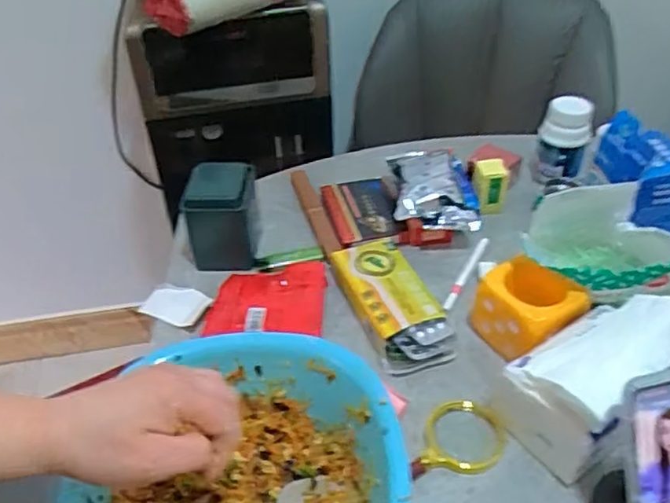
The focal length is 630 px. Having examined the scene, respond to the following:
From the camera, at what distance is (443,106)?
4.353 feet

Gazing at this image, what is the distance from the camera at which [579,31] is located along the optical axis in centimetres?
114.8

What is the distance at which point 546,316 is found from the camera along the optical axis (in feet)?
1.98

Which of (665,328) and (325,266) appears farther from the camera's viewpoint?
(325,266)

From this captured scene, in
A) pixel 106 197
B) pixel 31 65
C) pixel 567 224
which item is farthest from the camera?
pixel 106 197

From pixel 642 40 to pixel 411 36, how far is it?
54.9cm

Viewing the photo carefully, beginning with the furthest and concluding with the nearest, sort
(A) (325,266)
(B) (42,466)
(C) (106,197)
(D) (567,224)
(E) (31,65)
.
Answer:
(C) (106,197) > (E) (31,65) > (A) (325,266) > (D) (567,224) > (B) (42,466)

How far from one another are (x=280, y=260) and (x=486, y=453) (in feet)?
1.08

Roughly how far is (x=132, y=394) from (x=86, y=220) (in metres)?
1.24

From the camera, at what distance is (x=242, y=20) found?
902 mm

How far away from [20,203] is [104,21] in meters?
0.68

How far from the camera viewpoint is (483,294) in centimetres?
63.2

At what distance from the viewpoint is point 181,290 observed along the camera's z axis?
740 millimetres

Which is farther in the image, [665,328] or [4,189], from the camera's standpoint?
[4,189]

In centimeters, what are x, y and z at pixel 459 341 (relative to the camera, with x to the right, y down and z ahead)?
(12.8, 9.3, 65.8)

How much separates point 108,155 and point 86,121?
0.08m

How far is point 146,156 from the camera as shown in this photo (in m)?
1.26

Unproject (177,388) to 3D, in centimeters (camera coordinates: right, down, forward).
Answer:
(-9.6, 8.3, 37.8)

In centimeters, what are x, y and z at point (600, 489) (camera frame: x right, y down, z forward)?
(22.2, 20.0, 54.1)

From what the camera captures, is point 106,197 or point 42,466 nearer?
point 42,466

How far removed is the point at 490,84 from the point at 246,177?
0.70 metres

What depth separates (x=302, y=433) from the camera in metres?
0.56

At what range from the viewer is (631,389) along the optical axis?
1.481 feet
